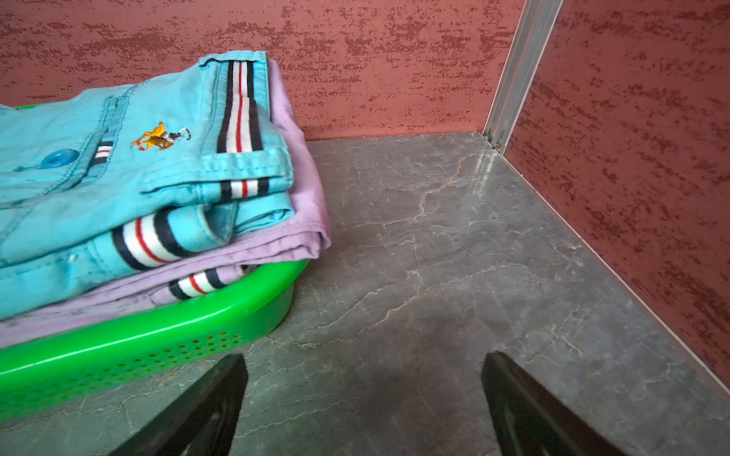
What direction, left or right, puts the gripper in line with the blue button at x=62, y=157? left
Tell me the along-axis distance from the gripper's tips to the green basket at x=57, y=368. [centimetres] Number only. 1.0
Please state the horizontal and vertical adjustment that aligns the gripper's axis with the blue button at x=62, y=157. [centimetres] left 17.7; up 5.4
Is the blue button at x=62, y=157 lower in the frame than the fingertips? no
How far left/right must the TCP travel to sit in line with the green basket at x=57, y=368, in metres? left 0.133
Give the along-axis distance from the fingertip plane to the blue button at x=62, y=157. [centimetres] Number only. 8.7
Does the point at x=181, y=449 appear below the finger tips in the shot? yes
